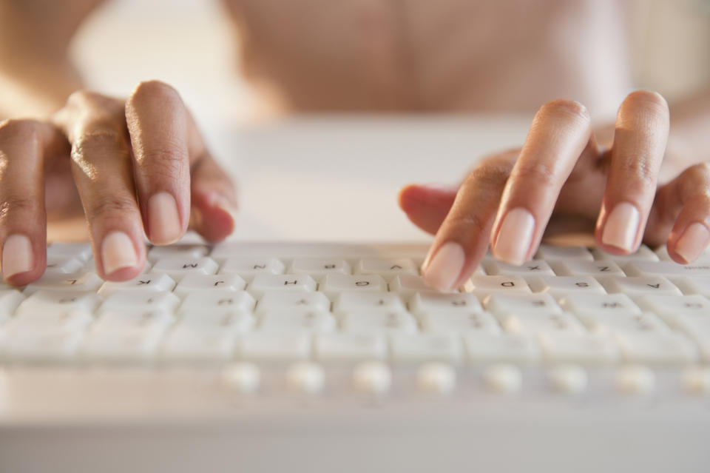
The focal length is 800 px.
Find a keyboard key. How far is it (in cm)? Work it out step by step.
Location: (624, 323)
Endpoints: (580, 319), (667, 326)
Apparent size = √((667 − 580)² + (326 − 319)²) = 87 px
Physical size ≈ 1.9 cm
Distance from the camera = focal length × physical size ÷ apparent size = 800 × 1.9 ÷ 87 = 17.5 cm
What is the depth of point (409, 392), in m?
0.158
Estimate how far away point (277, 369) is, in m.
0.162
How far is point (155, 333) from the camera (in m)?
0.167
